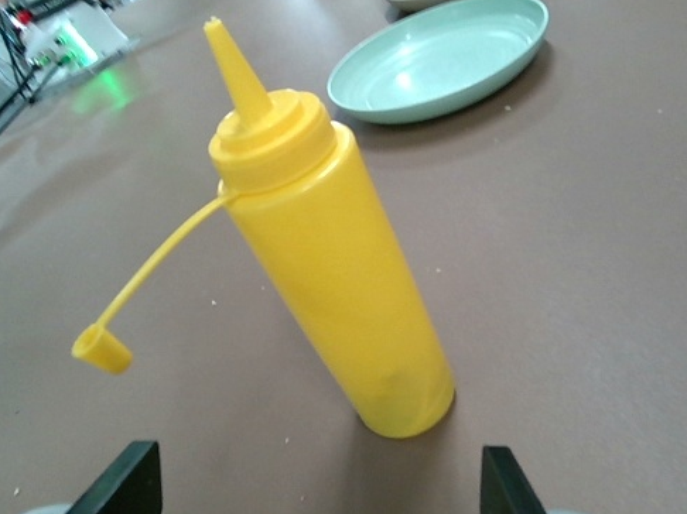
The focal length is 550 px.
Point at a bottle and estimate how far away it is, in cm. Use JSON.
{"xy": [297, 192], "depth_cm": 15.6}
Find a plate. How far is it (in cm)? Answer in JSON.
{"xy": [441, 58], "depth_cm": 50.3}
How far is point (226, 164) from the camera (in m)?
0.16
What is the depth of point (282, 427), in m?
0.27
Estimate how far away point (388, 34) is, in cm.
55.3
